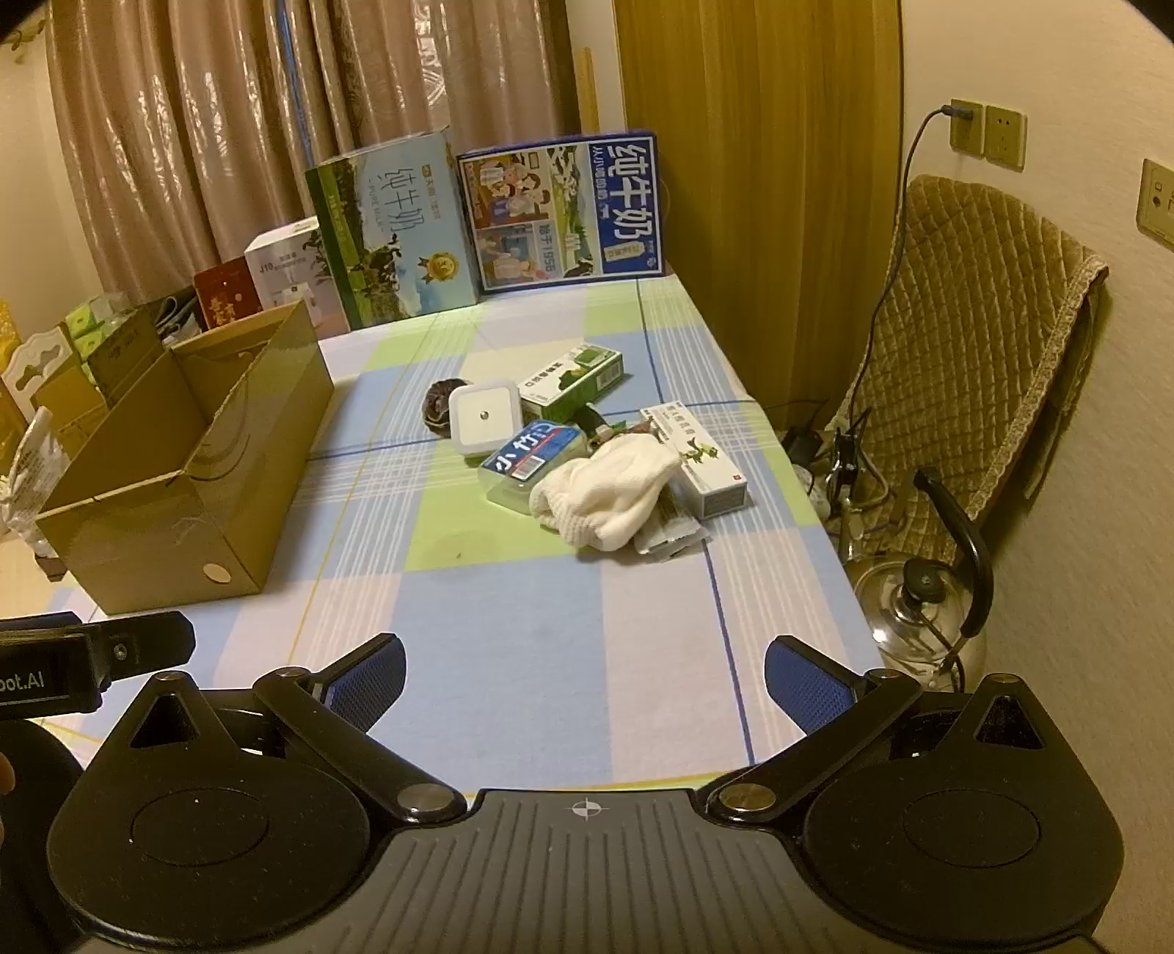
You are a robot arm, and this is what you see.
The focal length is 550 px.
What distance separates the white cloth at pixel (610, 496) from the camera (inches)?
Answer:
14.1 inches, roughly.
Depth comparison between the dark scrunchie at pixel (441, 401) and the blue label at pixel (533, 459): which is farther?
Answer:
the dark scrunchie
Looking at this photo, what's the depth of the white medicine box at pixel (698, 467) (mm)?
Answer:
Depth: 407 millimetres.
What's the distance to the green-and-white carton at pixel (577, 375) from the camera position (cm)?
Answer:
That's 51.9 centimetres.
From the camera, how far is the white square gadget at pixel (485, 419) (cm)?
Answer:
It's 47.7 centimetres away.
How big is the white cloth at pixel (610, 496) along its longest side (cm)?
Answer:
I'd put the white cloth at pixel (610, 496) at 9.4 centimetres.
